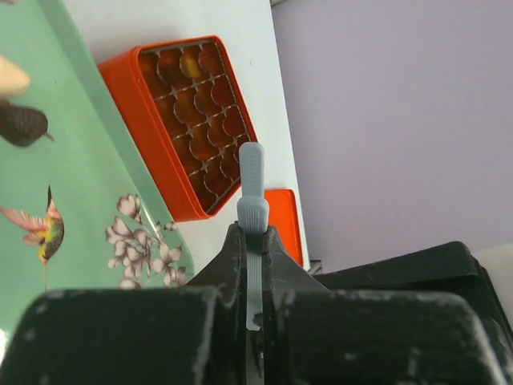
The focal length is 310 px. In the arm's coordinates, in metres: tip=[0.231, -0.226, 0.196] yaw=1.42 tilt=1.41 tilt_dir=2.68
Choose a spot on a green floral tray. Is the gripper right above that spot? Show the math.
Green floral tray: pixel (86, 220)
Spot straight below the gripper: (39, 258)
Error right in the picture ~ 0.031 m
Error up in the picture ~ 0.036 m
Picture right, in the arm's axes = (cos(yaw), sin(yaw)) = (cos(1.42), sin(1.42)) = (0.150, 0.989)
Picture up, in the arm's axes = (-sin(yaw), cos(yaw)) = (-0.989, 0.150)
Move = error right * picture right + error up * picture up = 0.031 * (0.150, 0.989) + 0.036 * (-0.989, 0.150) = (-0.031, 0.036) m
New position = tip + move = (0.231, -0.226) + (-0.031, 0.036) = (0.200, -0.190) m
Length of the move = sqrt((-0.031)**2 + 0.036**2) = 0.048 m
Lined up (within 0.02 m)? 0.048 >= 0.02, so no
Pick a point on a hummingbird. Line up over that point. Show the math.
Hummingbird: pixel (45, 234)
Spot straight below the gripper: (39, 258)
Error right in the picture ~ 0.000 m
Error up in the picture ~ 0.018 m
Picture right, in the arm's axes = (cos(yaw), sin(yaw)) = (cos(1.42), sin(1.42)) = (0.150, 0.989)
Picture up, in the arm's axes = (-sin(yaw), cos(yaw)) = (-0.989, 0.150)
Move = error right * picture right + error up * picture up = 0.000 * (0.150, 0.989) + 0.018 * (-0.989, 0.150) = (-0.018, 0.003) m
New position = tip + move = (0.231, -0.226) + (-0.018, 0.003) = (0.213, -0.223) m
Length of the move = sqrt((-0.018)**2 + 0.003**2) = 0.018 m
Lined up to begin with (within 0.02 m)? 0.018 < 0.02, so yes
